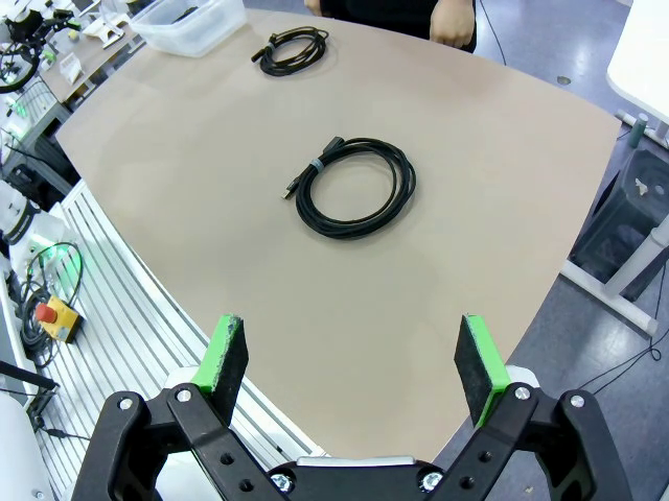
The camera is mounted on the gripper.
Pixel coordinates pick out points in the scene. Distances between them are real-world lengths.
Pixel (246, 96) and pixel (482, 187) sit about 0.45 m from each other.
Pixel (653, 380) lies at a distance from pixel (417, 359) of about 1.22 m.
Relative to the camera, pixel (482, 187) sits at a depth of 0.44 m.
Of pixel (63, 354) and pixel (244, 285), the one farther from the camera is pixel (63, 354).
